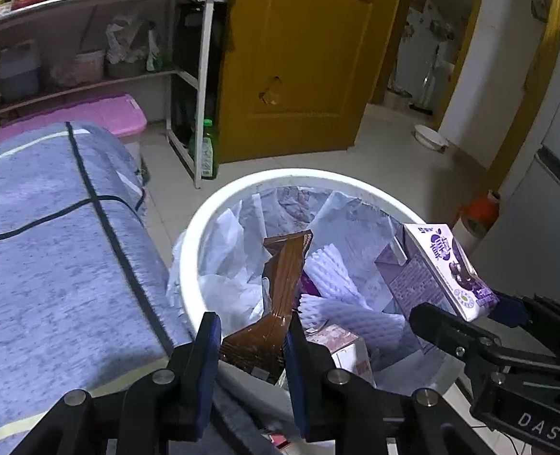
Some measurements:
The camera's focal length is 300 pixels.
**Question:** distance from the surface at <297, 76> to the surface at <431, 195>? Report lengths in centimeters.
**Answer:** Around 94.8 centimeters

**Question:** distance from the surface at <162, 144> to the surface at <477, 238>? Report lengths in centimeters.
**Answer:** Around 133.8 centimeters

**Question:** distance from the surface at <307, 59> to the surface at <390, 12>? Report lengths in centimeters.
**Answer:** Around 55.9 centimeters

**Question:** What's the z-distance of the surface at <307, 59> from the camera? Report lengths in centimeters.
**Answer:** Around 109.3 centimeters

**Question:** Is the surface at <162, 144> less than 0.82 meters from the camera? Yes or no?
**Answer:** No

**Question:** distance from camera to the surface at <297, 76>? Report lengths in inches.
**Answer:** Around 44.5 inches

